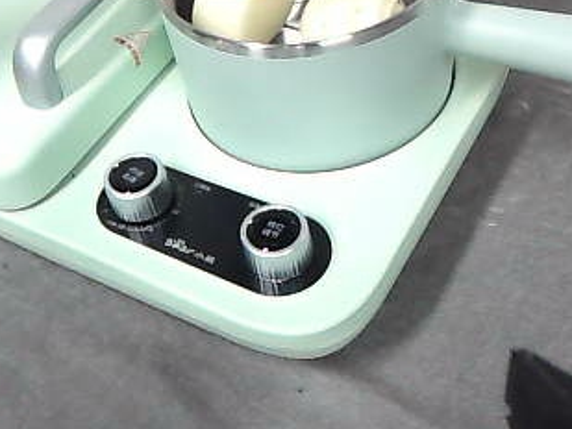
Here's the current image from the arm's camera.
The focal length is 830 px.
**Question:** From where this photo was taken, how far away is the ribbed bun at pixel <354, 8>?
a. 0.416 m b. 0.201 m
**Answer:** a

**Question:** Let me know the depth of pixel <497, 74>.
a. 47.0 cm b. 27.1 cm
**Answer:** a

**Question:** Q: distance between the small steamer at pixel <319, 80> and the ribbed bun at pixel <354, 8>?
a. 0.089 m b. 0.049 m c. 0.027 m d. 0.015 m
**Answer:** b

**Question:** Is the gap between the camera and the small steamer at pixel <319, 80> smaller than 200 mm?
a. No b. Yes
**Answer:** a

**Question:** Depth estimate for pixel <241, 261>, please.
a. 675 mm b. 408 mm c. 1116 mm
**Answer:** b

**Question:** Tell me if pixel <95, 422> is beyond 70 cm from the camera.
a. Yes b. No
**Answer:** b

